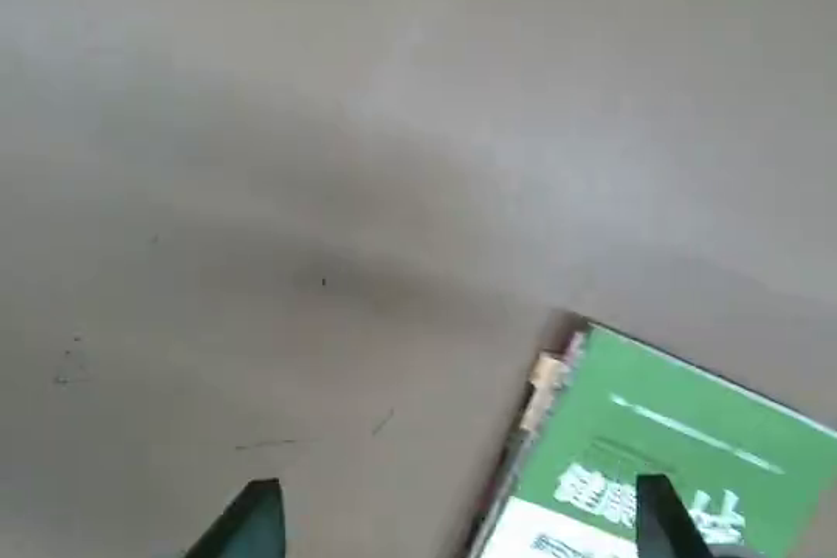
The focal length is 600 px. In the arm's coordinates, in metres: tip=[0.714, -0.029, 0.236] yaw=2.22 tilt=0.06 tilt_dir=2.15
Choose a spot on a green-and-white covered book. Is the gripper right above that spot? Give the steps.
Green-and-white covered book: pixel (749, 464)
Going straight down, the gripper lands at: (463, 313)
Error right in the picture ≈ 0.170 m
Error up in the picture ≈ -0.087 m
Picture right, in the arm's axes = (cos(yaw), sin(yaw)) = (cos(2.22), sin(2.22)) = (-0.605, 0.797)
Picture up, in the arm's axes = (-sin(yaw), cos(yaw)) = (-0.797, -0.605)
Move = error right · picture right + error up · picture up = 0.170 · (-0.605, 0.797) + (-0.087) · (-0.797, -0.605) = (-0.034, 0.188) m
Goal = tip + move = (0.714, -0.029) + (-0.034, 0.188) = (0.680, 0.159) m
Distance to move = √((-0.034)² + 0.188²) = 0.191 m
Lined up (within 0.02 m)? 0.191 ≥ 0.02, so no
